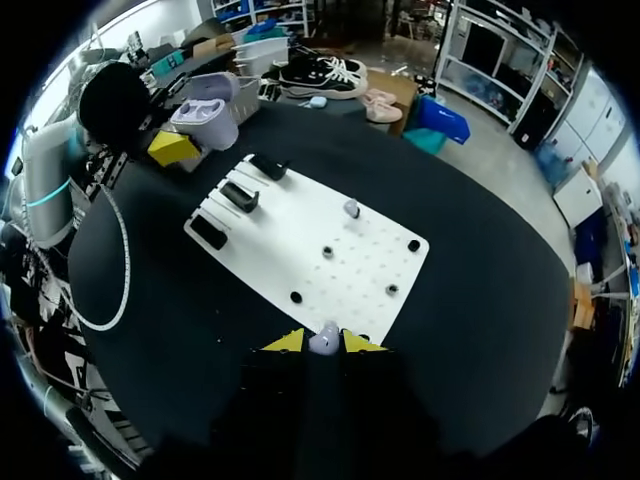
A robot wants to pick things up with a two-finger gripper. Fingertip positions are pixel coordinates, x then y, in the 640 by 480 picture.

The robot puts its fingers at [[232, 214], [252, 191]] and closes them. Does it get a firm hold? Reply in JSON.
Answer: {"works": true}

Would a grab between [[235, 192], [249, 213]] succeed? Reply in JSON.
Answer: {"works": false, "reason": "too_narrow"}

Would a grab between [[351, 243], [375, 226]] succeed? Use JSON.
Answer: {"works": false, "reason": "misses"}

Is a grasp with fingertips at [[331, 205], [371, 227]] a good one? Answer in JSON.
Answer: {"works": true}

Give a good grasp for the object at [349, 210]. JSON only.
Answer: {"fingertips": [[334, 215], [364, 220]]}

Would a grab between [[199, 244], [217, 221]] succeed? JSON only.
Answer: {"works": true}

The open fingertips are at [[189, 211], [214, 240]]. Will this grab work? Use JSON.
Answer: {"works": false, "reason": "finger_hits_object"}

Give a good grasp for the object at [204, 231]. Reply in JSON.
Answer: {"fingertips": [[201, 248], [220, 221]]}

